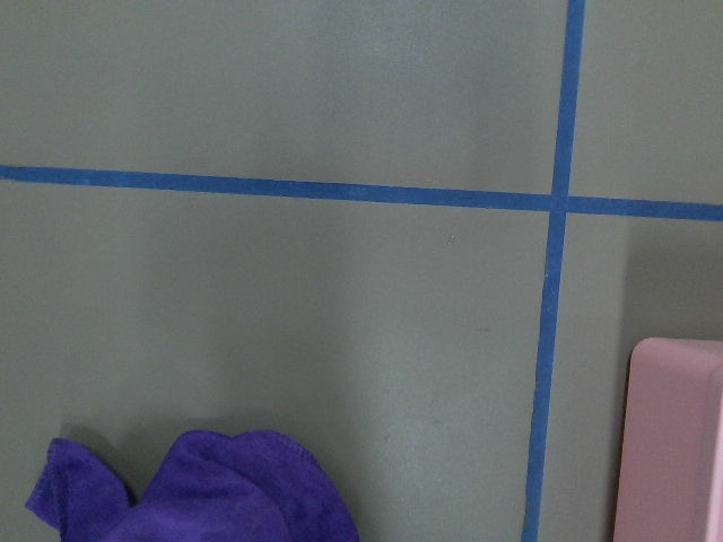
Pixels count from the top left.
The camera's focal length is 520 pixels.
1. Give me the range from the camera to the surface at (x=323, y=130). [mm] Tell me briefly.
The depth of the surface at (x=323, y=130) is 315 millimetres.
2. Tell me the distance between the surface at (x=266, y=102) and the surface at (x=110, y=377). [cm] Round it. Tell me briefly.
Measured in 3D, the distance from the surface at (x=266, y=102) to the surface at (x=110, y=377) is 20 centimetres.
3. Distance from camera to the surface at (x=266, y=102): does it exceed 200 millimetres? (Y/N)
Y
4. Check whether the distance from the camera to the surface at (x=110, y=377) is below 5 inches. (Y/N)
N
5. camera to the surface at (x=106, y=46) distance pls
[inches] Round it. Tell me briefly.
From the viewpoint of this photo, the surface at (x=106, y=46) is 13 inches away.
